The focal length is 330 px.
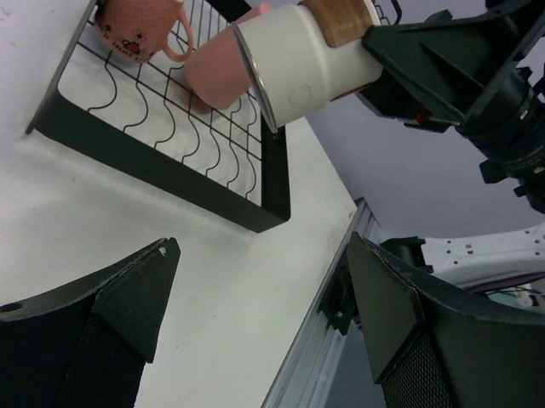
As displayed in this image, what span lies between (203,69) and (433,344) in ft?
1.363

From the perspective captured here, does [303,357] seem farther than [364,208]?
No

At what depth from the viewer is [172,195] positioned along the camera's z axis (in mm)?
381

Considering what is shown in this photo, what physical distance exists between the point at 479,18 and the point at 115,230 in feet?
1.088

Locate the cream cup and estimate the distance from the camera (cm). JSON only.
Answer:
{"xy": [298, 59], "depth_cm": 20.4}

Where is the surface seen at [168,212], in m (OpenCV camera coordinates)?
(-0.122, 0.006, 0.369)

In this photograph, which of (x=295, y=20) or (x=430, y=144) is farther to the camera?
(x=430, y=144)

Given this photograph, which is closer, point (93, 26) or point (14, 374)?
point (14, 374)

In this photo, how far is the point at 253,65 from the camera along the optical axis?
0.670 feet

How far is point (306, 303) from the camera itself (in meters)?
0.506

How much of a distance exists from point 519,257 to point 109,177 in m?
0.542

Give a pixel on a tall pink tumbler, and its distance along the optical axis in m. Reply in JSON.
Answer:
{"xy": [217, 76], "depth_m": 0.412}

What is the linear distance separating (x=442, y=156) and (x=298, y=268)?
443 mm

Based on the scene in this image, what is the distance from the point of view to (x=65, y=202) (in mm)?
288

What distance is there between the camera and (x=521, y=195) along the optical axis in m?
0.323

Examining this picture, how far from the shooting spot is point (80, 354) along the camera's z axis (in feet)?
0.271

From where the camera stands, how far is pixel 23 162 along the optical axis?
273 millimetres

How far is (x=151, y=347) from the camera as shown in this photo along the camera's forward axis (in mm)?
124

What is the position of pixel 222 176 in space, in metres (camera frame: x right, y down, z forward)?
(-0.072, -0.040, 0.436)
